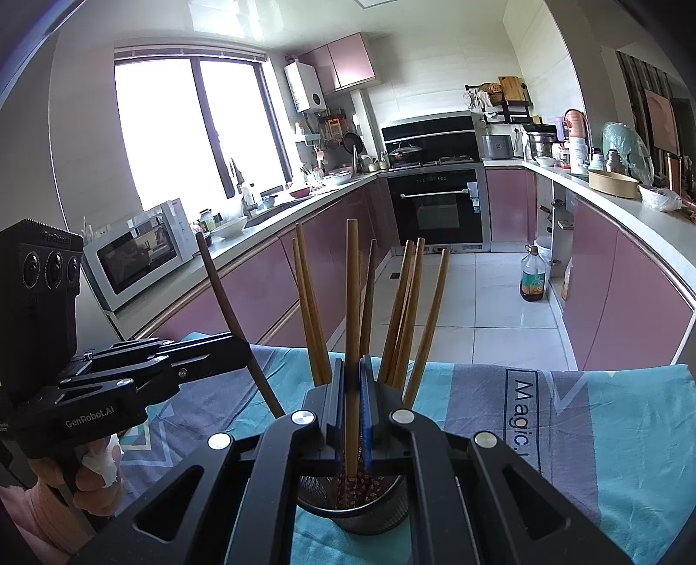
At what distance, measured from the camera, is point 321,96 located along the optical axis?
2.03m

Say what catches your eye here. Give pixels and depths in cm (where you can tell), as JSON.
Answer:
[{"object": "light wooden chopstick", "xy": [353, 296]}, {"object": "dark mesh utensil cup", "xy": [353, 513]}, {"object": "oven", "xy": [440, 209], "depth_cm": 207.0}, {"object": "microwave", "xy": [139, 252], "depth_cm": 68.7}]

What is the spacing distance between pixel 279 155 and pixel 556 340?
2.48 meters

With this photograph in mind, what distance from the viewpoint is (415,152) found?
2.04 m

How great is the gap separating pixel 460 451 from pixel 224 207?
1646mm

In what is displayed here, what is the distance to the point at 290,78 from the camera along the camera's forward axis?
176.0 centimetres

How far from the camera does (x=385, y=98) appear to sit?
6.927 ft

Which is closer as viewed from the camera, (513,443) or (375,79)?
(513,443)

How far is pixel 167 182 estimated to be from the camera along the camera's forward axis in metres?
1.16

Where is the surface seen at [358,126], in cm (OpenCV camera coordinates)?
(9.2, -181.1, 235.2)

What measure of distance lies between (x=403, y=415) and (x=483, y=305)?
5.465 feet

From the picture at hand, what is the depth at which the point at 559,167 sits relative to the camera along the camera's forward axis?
1.08 metres

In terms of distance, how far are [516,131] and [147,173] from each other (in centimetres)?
292.0

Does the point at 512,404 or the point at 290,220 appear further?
the point at 290,220

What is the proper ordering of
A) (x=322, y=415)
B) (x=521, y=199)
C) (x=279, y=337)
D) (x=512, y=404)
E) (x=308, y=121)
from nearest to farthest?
1. (x=322, y=415)
2. (x=512, y=404)
3. (x=279, y=337)
4. (x=521, y=199)
5. (x=308, y=121)

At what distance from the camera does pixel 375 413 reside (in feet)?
0.25

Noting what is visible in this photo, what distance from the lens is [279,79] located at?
5.605ft

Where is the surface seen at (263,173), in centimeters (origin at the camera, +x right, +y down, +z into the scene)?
(-70.6, -104.4, 192.6)
